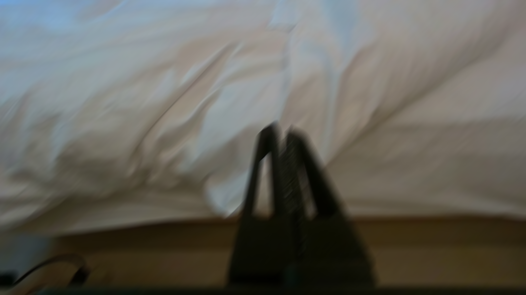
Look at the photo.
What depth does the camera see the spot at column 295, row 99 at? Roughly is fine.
Estimated at 33 cm.

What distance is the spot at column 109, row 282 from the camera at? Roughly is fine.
Roughly 73 cm from the viewpoint.

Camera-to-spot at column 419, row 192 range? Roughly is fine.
The spot at column 419, row 192 sits about 48 cm away.

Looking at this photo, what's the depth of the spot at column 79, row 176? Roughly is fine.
39 cm from the camera.

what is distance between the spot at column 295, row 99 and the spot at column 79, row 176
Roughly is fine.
Estimated: 33 cm.

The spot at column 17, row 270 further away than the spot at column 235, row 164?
yes

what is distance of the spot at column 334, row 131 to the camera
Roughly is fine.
34 cm.

